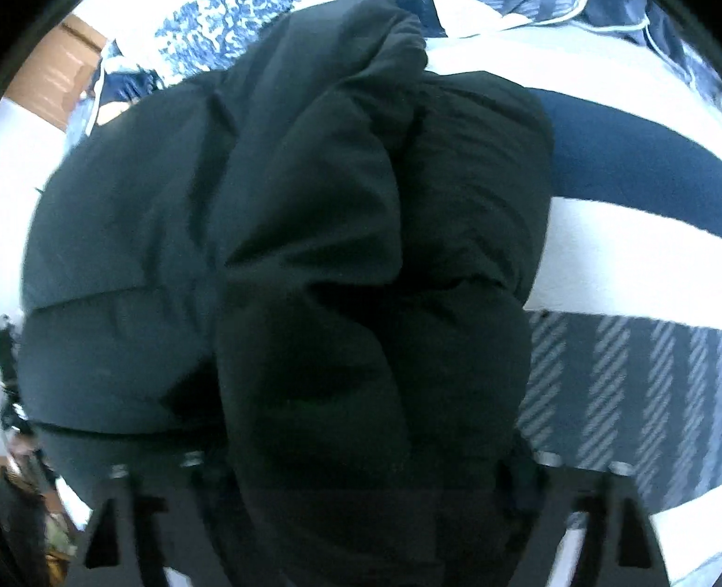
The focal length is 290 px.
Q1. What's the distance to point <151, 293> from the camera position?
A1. About 137 mm.

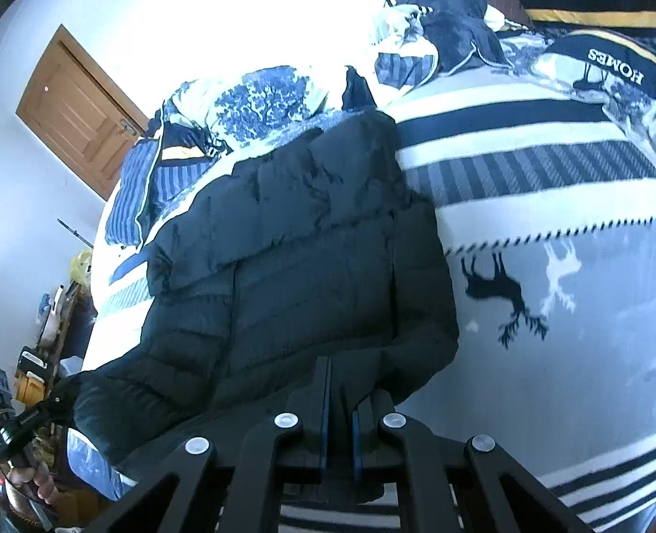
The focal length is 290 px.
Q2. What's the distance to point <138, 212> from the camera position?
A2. About 826 mm.

